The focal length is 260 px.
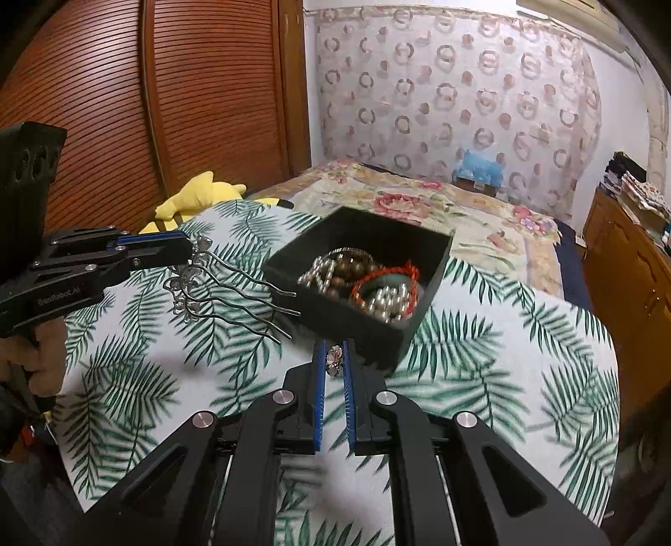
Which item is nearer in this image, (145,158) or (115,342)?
(115,342)

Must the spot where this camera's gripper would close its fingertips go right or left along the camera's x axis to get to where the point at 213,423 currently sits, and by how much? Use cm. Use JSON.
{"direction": "left", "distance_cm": 3.8}

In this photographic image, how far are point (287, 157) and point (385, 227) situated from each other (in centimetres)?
127.4

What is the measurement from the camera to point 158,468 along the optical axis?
0.043 metres

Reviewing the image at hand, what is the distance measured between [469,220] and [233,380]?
1.065 meters

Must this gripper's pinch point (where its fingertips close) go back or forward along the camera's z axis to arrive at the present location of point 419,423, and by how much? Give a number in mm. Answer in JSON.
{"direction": "back", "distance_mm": 63}

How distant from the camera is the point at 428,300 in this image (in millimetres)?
206

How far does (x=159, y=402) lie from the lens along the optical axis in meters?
0.171

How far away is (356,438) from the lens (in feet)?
0.216

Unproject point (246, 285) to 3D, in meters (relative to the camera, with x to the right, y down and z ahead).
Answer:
(-0.098, 0.002, 0.278)

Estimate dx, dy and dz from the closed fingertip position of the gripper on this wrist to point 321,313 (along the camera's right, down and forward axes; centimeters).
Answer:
(-1.1, -1.4, 6.7)

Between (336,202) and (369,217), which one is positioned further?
(336,202)

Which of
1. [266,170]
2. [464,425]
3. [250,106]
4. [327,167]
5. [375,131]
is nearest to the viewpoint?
[464,425]

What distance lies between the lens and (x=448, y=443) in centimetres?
6.3

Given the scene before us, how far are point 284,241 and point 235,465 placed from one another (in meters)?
0.309

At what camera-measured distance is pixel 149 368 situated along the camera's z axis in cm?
19.5

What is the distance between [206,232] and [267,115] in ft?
3.398

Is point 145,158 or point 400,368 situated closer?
point 400,368

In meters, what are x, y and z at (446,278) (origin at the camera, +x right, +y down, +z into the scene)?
(0.124, -0.005, 0.267)

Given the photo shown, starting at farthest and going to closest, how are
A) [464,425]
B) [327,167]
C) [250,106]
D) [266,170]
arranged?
[327,167], [266,170], [250,106], [464,425]

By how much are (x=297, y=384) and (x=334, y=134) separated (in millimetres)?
2374

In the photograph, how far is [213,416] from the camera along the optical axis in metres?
0.067

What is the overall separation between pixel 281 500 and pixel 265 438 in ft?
0.377

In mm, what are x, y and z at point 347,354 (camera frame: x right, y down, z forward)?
(6, 31, 109)

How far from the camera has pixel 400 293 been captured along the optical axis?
0.225m

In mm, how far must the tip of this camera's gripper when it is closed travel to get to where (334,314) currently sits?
58

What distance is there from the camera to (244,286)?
27.5 centimetres
